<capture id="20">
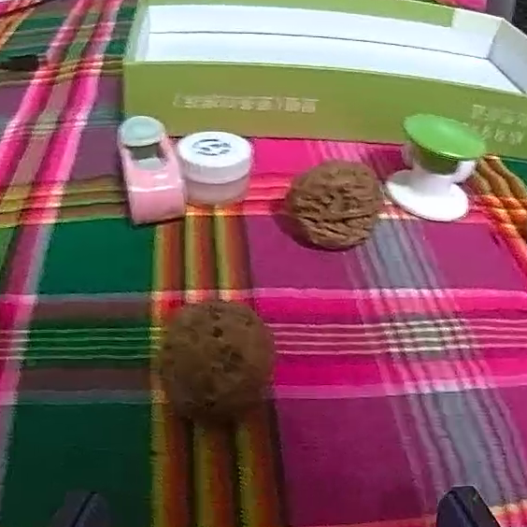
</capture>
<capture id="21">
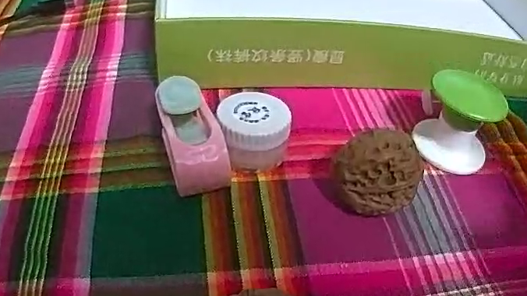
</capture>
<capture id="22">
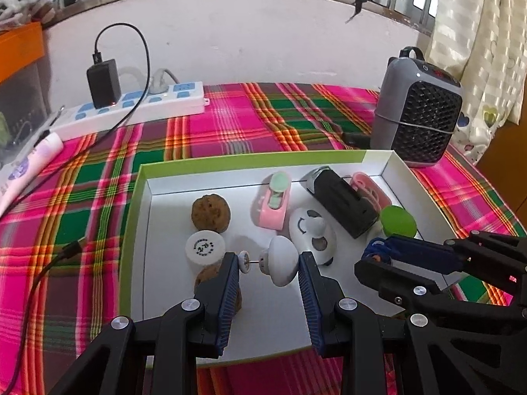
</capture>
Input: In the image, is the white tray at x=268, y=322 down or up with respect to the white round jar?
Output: down
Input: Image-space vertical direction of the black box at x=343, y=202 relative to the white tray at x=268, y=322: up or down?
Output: up
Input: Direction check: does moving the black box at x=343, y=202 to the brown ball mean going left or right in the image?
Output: left
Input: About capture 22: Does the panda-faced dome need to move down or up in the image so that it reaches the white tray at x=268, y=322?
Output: down
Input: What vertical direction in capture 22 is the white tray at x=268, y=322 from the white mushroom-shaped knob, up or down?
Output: down
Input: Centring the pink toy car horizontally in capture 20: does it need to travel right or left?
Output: right
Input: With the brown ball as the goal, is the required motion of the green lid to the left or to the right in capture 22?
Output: left
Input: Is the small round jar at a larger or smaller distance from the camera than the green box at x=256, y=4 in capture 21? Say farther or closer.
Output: closer
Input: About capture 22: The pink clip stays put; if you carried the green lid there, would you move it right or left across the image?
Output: left
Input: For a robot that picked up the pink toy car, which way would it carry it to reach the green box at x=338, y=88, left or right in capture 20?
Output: right
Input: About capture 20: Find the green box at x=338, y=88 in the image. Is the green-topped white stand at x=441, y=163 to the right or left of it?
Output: right
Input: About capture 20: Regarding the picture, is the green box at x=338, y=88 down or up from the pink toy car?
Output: up
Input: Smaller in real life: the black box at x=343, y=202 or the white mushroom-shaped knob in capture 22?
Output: the white mushroom-shaped knob
